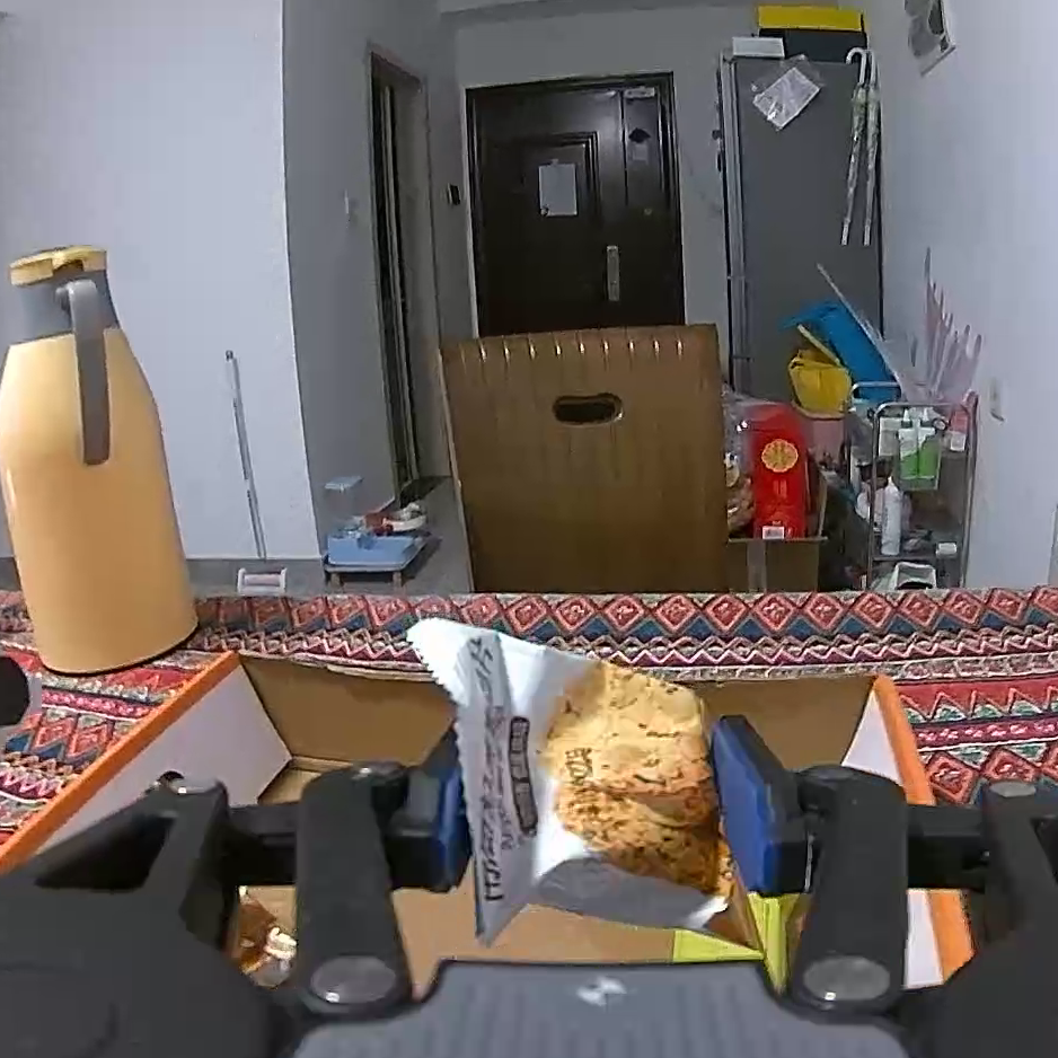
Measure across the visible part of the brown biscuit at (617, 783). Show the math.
True span ≈ 2.4 cm
Opposite edges: (554, 792), (711, 770)
Span in pixels = sqrt((711 - 554)^2 + (792 - 770)^2) = 159 px
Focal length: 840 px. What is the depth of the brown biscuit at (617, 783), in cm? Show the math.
Depth = focal length * true span / span in pixels = 840 * 2.4 / 159 = 12.7 cm
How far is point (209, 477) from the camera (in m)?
2.77
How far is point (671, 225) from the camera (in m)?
4.50
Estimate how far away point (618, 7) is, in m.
4.05
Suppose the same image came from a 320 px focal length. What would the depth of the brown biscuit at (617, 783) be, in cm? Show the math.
Depth = focal length * true span / span in pixels = 320 * 2.4 / 159 = 4.8 cm
